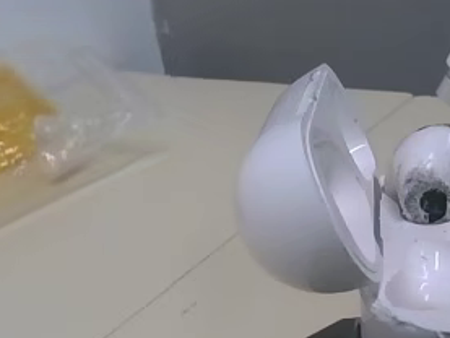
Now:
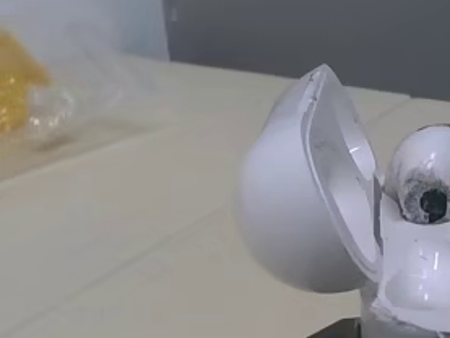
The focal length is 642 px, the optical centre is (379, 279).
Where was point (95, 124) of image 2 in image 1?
[103, 150]
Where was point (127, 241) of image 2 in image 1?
[154, 271]
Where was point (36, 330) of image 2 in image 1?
out of view
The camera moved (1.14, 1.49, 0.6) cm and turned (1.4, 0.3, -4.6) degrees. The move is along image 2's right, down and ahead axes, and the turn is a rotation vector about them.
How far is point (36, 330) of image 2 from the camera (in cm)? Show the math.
Match in image 1: out of view, so can't triangulate
Depth by eye ≈ 26.9 cm
